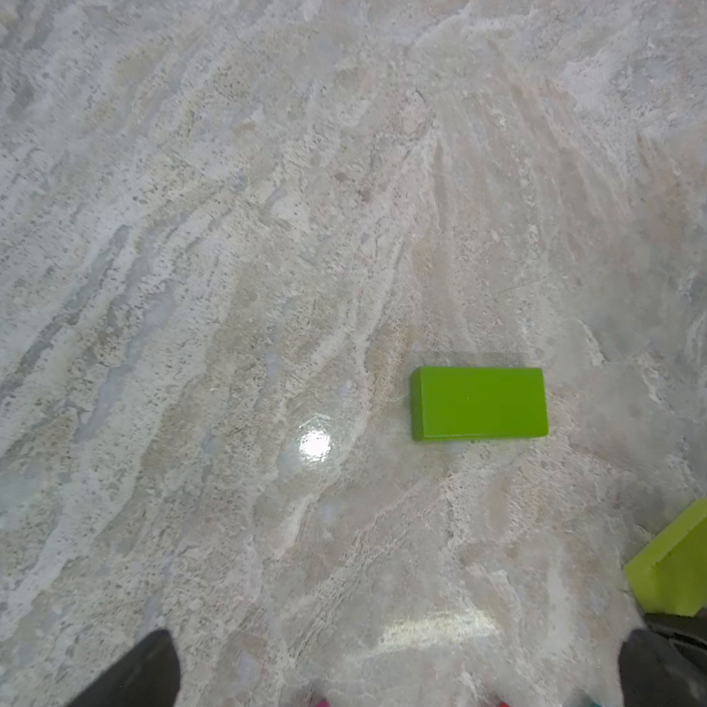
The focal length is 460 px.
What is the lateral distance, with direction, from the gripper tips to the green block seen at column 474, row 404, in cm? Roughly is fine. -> 3 centimetres right.
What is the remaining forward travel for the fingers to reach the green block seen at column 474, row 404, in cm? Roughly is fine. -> Around 11 centimetres.
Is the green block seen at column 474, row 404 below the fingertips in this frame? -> No.
